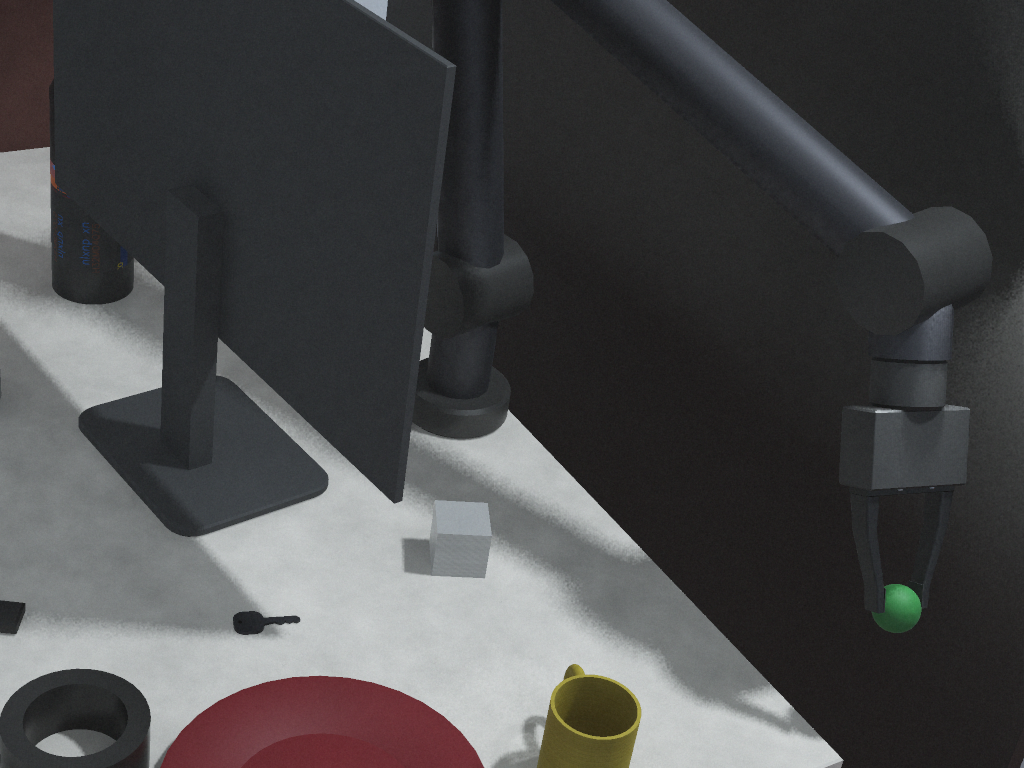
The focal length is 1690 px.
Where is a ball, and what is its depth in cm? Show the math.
Pixel: (899, 609)
Edge pixels: (889, 630), (908, 587)
Size in the image = √((908 - 889)² + (630 - 587)²) = 47 px
Physical size ≈ 3.8 cm
Depth = focal length × physical size / size in the image = 1690 × 3.8 / 47 = 136.6 cm
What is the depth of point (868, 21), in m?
1.530
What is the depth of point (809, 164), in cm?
135.5
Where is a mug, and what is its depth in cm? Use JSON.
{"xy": [592, 716], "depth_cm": 134.7}
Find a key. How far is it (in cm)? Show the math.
Pixel: (257, 622)
Edge pixels: (233, 623), (298, 623)
Size in the image = 298 - 233 = 65 px
Physical size ≈ 5.5 cm
Depth = focal length × physical size / size in the image = 1690 × 5.5 / 65 = 143.0 cm
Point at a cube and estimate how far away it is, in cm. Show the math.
Pixel: (460, 539)
Edge pixels: (458, 576), (462, 502)
Size in the image = √((462 - 458)² + (576 - 502)²) = 74 px
Physical size ≈ 6.7 cm
Depth = focal length × physical size / size in the image = 1690 × 6.7 / 74 = 153.0 cm
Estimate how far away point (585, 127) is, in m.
1.949
